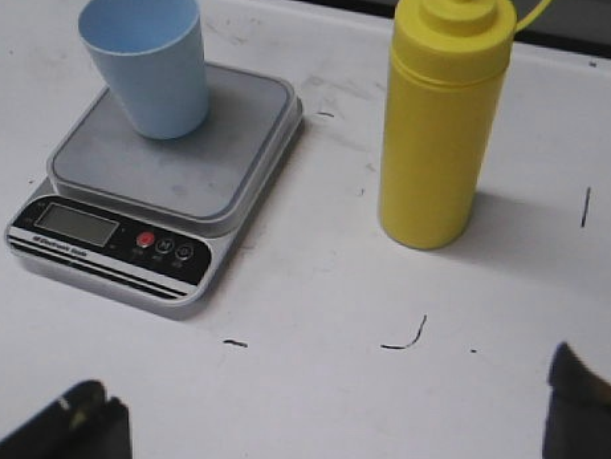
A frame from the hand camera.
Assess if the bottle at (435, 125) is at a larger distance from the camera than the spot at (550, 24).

nope

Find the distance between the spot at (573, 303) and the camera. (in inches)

about 16.4 inches

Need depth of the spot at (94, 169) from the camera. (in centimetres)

about 45.3 centimetres

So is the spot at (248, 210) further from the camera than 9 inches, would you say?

yep

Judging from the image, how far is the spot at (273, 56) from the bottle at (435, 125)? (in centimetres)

about 26.3 centimetres

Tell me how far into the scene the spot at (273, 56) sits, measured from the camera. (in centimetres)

about 57.6 centimetres

